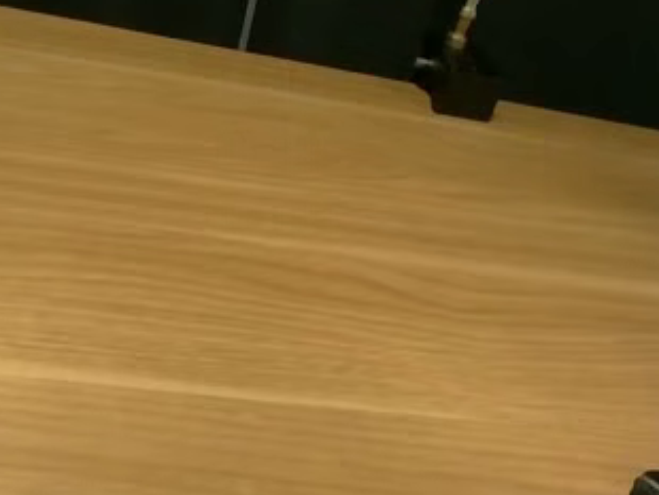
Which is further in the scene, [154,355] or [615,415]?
[615,415]

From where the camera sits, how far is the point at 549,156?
0.61 metres

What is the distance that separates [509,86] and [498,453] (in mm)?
497

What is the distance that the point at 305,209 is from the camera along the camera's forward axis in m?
0.45

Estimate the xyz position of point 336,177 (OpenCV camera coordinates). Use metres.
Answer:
(0.003, -0.041, 0.492)

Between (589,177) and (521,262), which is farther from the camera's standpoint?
(589,177)

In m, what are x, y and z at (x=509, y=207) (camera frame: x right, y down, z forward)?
(0.107, -0.025, 0.525)

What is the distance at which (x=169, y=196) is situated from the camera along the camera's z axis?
0.42m

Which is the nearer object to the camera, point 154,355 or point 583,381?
point 154,355

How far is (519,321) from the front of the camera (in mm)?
425

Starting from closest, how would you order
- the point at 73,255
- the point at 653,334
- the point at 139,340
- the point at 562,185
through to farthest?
the point at 139,340 → the point at 73,255 → the point at 653,334 → the point at 562,185

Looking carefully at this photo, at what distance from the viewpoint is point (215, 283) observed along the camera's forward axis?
1.226 ft

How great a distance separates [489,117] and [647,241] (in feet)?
0.49

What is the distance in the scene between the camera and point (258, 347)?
34.8 centimetres

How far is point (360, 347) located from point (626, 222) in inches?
10.33

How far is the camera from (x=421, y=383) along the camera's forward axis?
14.27 inches

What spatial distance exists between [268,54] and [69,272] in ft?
1.31

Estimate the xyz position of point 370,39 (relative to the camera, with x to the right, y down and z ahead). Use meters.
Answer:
(0.033, -0.176, 0.712)

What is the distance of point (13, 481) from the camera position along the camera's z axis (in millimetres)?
257

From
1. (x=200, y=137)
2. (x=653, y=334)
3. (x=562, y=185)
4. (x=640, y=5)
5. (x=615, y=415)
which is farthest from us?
(x=640, y=5)

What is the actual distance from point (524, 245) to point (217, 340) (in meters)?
0.22

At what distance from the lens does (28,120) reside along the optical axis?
1.445 feet

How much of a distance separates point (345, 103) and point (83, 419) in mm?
352
